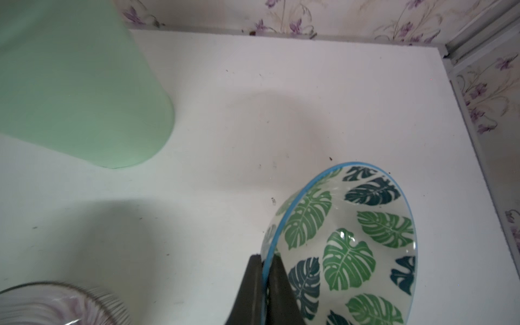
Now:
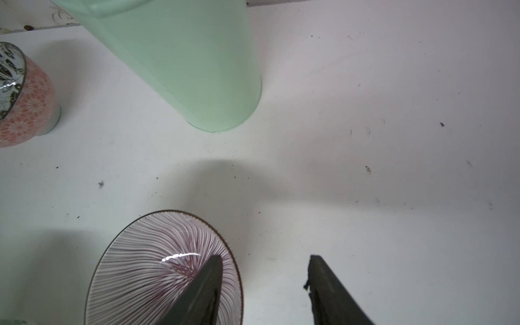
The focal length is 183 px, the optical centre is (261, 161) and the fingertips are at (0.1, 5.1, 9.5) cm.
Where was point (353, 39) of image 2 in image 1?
[264, 77]
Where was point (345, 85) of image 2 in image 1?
[255, 120]
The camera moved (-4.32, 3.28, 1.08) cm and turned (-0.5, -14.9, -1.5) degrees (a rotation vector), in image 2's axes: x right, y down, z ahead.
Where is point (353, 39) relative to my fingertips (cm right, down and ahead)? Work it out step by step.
Match in image 1: (264, 77)
Lens distortion: small
With the camera's turn undone = (264, 77) rotated by (0.5, 14.9, 1.5) degrees = (315, 72)
Disparity in x = 315 − 353 = -38 px
Pixels from centre = 315 − 261 = 54 px
Depth = (focal length × move right − pixels from centre × move ahead) / disparity = (183 × (-4.32) − 54 × 1.08) / (-38) = (-790.56 − 58.32) / (-38) = -848.88 / (-38) = 22.3 cm
Right of the camera ≈ 11.3 cm
Down from the camera ≈ -13.9 cm
Offset = (right, down, depth) − fingertips = (11.3, -13.9, 22.3) − (0.1, 5.1, 9.5) = (11.2, -19.0, 12.8) cm
Is that point where the fingertips would close? no
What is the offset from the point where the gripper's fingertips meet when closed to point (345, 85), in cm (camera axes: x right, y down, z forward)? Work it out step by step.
Match in image 1: (255, 120)
Lens distortion: small
With the camera's turn undone = (255, 120) rotated by (0.5, 14.9, 1.5) degrees = (305, 118)
Disparity in x = 305 − 345 = -40 px
Pixels from centre = 305 − 261 = 44 px
Depth = (focal length × move right − pixels from centre × move ahead) / disparity = (183 × (-4.32) − 44 × 1.08) / (-40) = (-790.56 − 47.52) / (-40) = -838.08 / (-40) = 21.0 cm
Right of the camera ≈ 9.7 cm
Down from the camera ≈ -8.2 cm
Offset = (right, down, depth) − fingertips = (9.7, -8.2, 21.0) − (0.1, 5.1, 9.5) = (9.6, -13.3, 11.5) cm
Is that point where the fingertips would close? no
